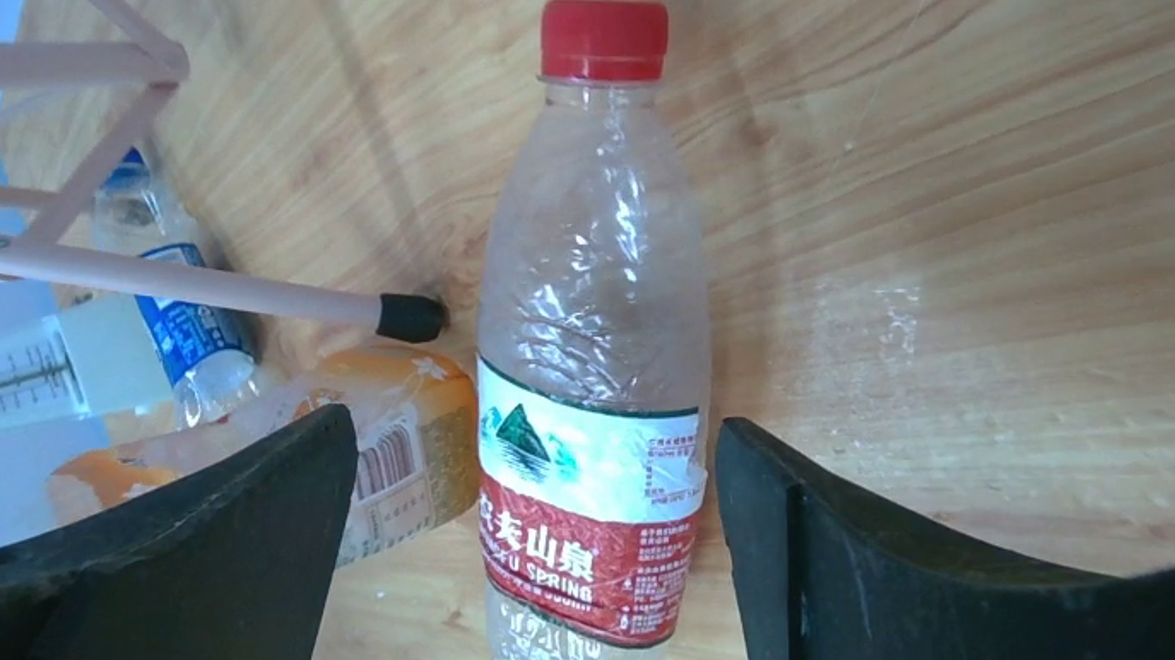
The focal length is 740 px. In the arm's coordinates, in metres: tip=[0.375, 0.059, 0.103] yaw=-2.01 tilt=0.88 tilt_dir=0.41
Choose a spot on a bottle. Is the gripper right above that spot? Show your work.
Bottle: at (592, 294)
Spot straight below the gripper: (699, 345)
Offset right in the picture ≈ -0.022 m
Offset up in the picture ≈ 0.013 m
Picture right, in the arm's axes = (cos(yaw), sin(yaw)) = (cos(-2.01), sin(-2.01)) = (-0.425, -0.905)
Picture up, in the arm's axes = (-sin(yaw), cos(yaw)) = (0.905, -0.425)
Move = offset right * picture right + offset up * picture up = -0.022 * (-0.425, -0.905) + 0.013 * (0.905, -0.425) = (0.021, 0.014) m
Goal = tip + move = (0.375, 0.059) + (0.021, 0.014) = (0.396, 0.073) m
Length of the move = sqrt(0.021^2 + 0.014^2) = 0.025 m
Lined up (within 0.02 m)? 0.025 >= 0.02, so no
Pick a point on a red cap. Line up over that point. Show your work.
Red cap: at (602, 35)
Spot straight below the gripper: (699, 345)
Offset right in the picture ≈ -0.021 m
Offset up in the picture ≈ 0.076 m
Picture right, in the arm's axes = (cos(yaw), sin(yaw)) = (cos(-2.01), sin(-2.01)) = (-0.425, -0.905)
Picture up, in the arm's axes = (-sin(yaw), cos(yaw)) = (0.905, -0.425)
Move = offset right * picture right + offset up * picture up = -0.021 * (-0.425, -0.905) + 0.076 * (0.905, -0.425) = (0.078, -0.013) m
Goal = tip + move = (0.375, 0.059) + (0.078, -0.013) = (0.453, 0.046) m
Length of the move = sqrt(0.078^2 + (-0.013)^2) = 0.079 m
Lined up already (within 0.02 m)? 0.079 >= 0.02, so no
